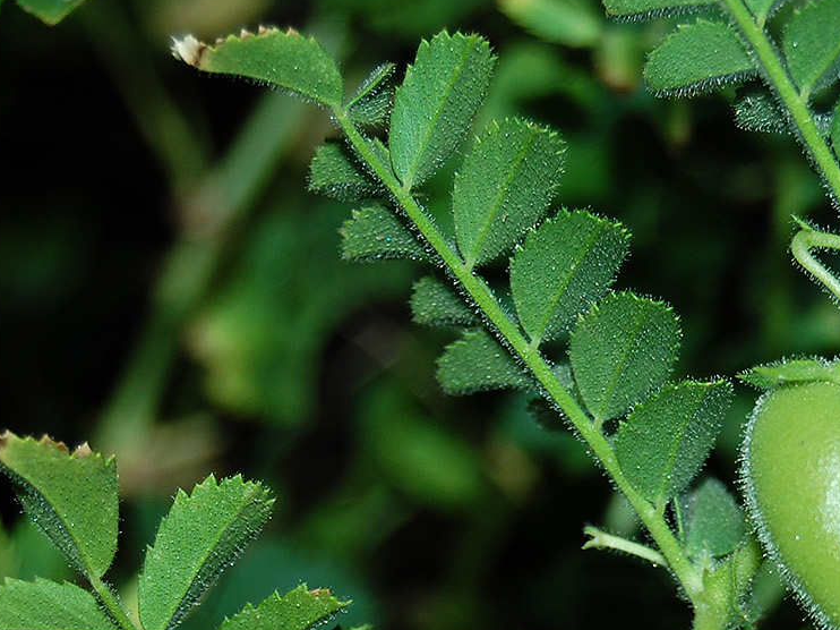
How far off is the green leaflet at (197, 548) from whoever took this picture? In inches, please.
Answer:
Looks like 7.7 in.
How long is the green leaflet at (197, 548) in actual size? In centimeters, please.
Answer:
Best guess, 1.5 cm.
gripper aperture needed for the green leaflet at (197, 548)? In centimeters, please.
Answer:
Around 0.6 cm across.
